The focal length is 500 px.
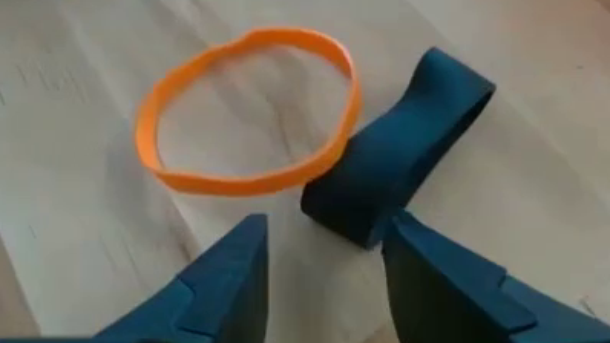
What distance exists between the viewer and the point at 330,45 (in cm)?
14.2

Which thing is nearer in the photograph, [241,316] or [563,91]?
[241,316]

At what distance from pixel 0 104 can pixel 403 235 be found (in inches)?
4.91

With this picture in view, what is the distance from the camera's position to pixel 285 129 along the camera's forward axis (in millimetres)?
137

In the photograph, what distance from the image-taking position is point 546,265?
123mm

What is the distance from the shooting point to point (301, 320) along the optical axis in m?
0.120

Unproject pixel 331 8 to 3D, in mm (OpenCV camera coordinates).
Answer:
(8, -50, 150)

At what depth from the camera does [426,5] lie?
149 mm

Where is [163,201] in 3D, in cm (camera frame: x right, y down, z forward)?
(-3.8, 0.8, 13.2)

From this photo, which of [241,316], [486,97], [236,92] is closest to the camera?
[241,316]

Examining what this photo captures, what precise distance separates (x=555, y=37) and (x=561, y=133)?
0.031 m

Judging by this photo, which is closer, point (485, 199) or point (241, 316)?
point (241, 316)

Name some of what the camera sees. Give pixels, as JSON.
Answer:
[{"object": "black rubber band", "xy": [400, 149]}, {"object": "orange rubber band", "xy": [244, 111]}]

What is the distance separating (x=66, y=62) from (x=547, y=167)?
14.1 cm

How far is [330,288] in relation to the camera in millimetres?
123

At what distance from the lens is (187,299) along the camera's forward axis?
0.217ft

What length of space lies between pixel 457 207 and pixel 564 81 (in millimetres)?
49

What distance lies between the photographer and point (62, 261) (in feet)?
0.417
